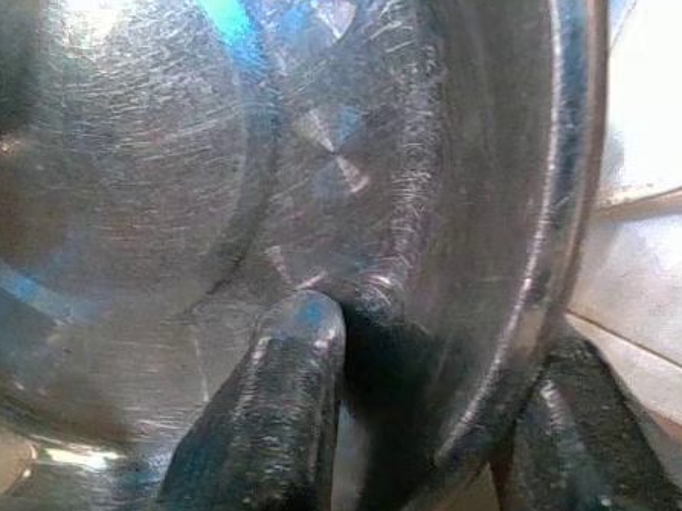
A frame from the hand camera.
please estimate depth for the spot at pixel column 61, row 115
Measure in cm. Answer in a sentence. From where the picture was taken, the spot at pixel column 61, row 115 is about 12.8 centimeters away.
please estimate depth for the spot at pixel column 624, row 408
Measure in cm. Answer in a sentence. From where the picture was taken, the spot at pixel column 624, row 408 is about 6.6 centimeters away.
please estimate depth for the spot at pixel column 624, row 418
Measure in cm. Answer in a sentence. From where the picture was taken, the spot at pixel column 624, row 418 is about 6.4 centimeters away.
